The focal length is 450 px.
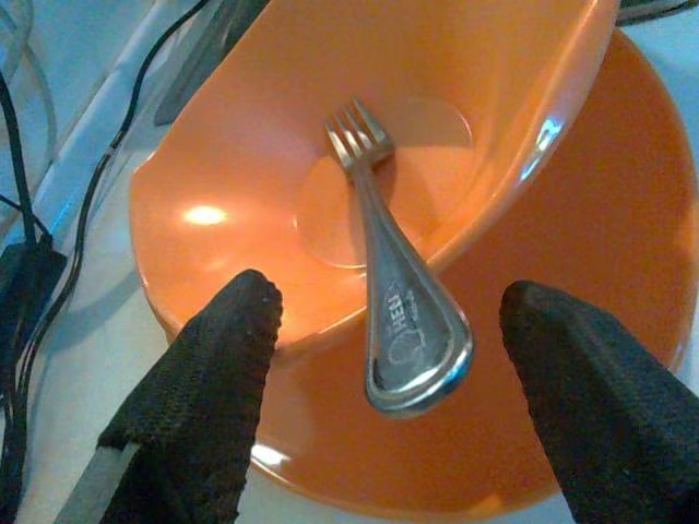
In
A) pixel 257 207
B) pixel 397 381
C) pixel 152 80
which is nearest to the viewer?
pixel 397 381

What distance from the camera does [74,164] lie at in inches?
16.42

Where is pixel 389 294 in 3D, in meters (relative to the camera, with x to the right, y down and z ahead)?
(0.008, 0.006, 0.085)

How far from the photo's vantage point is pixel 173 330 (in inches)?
5.83

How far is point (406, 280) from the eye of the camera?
0.084m

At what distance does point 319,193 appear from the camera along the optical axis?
20.7cm

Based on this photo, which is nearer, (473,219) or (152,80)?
(473,219)

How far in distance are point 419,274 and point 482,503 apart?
0.056 metres

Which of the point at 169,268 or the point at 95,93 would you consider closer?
the point at 169,268

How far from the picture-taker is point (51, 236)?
39.1 cm

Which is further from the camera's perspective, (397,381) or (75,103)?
(75,103)

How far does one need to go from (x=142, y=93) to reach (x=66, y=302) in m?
0.237

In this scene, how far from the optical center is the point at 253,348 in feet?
0.292

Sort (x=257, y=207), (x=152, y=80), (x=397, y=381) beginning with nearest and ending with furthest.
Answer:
(x=397, y=381)
(x=257, y=207)
(x=152, y=80)

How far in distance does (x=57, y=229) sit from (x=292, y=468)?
0.382 m

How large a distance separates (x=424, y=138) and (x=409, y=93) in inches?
1.01

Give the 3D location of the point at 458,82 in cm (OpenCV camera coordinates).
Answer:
(4.3, -7.1, 17.4)

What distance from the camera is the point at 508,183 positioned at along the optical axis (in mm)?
87

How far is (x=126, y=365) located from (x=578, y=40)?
0.894ft

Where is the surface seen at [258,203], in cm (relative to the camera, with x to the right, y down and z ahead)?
(-4.4, -2.8, 21.3)

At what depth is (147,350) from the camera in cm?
25.8

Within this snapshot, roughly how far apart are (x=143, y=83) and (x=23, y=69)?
10.4 centimetres

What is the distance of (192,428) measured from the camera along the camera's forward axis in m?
0.063
